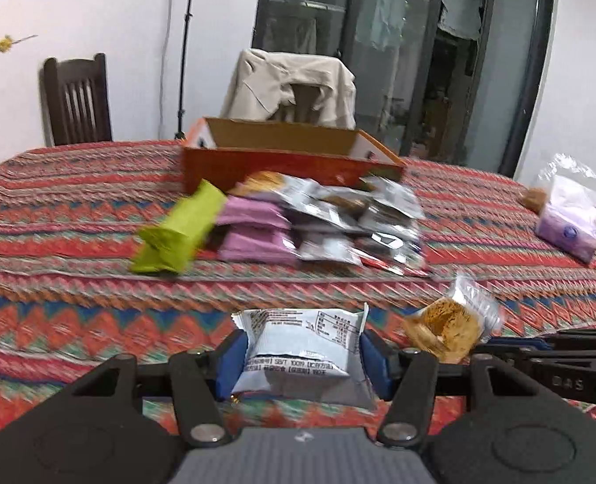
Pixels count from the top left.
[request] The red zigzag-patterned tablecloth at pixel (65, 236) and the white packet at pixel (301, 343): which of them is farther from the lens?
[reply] the red zigzag-patterned tablecloth
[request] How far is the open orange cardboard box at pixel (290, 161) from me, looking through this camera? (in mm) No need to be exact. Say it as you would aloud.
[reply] four hundred forty-four millimetres
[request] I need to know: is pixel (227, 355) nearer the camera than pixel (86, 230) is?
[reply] yes
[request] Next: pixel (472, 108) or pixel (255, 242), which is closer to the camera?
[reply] pixel (255, 242)
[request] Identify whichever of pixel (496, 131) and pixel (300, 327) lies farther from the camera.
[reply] pixel (496, 131)
